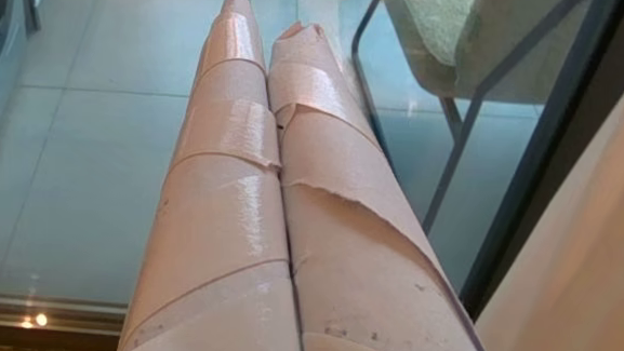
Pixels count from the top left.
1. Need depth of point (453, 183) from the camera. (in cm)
104.5 cm
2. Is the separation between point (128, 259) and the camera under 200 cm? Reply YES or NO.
YES
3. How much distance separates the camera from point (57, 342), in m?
1.345 m
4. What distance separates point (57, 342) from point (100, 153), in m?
0.521 m
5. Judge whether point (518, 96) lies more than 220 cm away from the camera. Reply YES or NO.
NO
